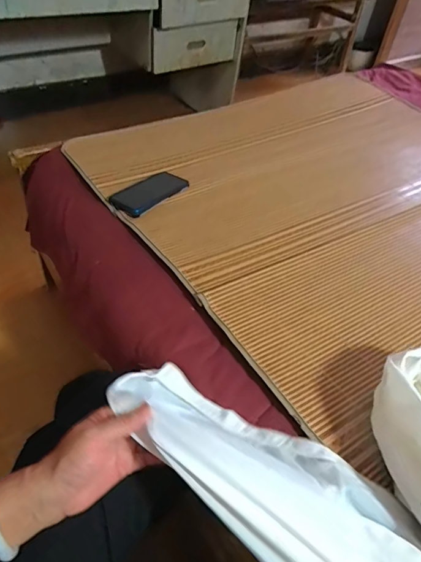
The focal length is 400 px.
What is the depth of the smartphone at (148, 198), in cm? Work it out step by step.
Opposite edges: (116, 209), (182, 178)
Actual span across the line of sight ≈ 14.1 cm
Span in pixels = √((182 − 116)² + (209 − 178)²) = 73 px
Distance = focal length × actual span / span in pixels = 400 × 14.1 / 73 = 77.3 cm
